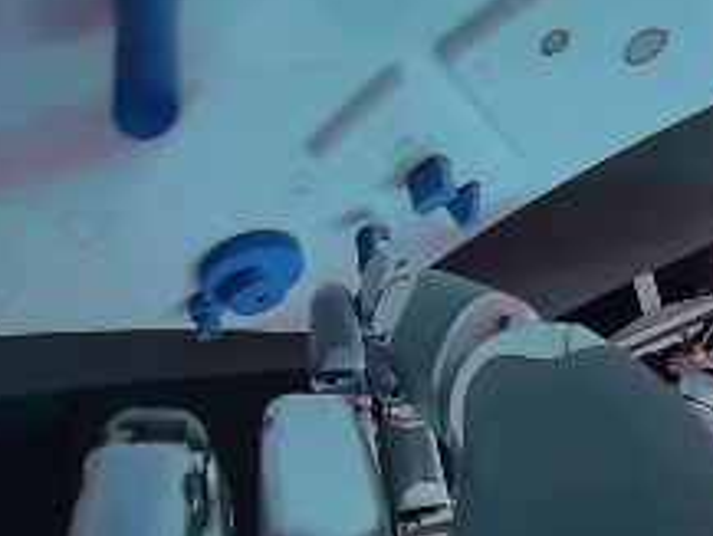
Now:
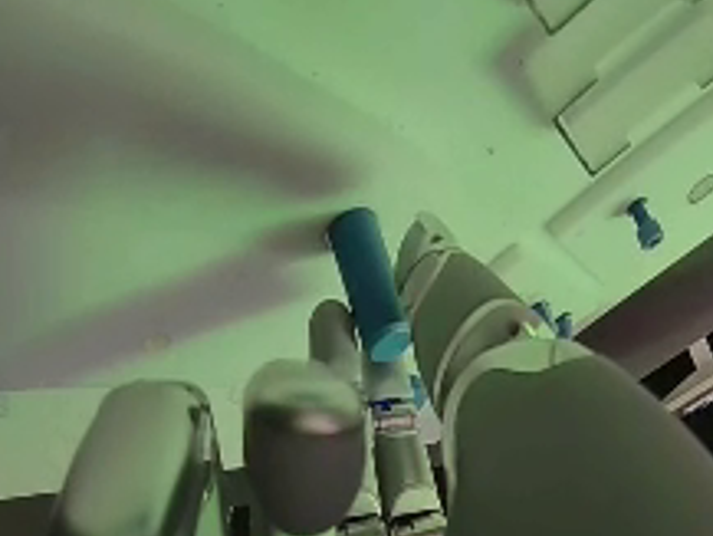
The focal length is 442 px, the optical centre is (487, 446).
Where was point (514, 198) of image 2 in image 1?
out of view
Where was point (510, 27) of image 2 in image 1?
out of view
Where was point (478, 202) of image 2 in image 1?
out of view
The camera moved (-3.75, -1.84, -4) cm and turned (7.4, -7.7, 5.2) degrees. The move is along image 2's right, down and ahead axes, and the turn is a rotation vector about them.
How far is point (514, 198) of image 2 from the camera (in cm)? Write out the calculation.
Match in image 1: out of view, so can't triangulate
Estimated depth ≈ 17.4 cm
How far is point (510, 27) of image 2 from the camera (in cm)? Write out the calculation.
Match in image 1: out of view, so can't triangulate
Estimated depth ≈ 10.4 cm
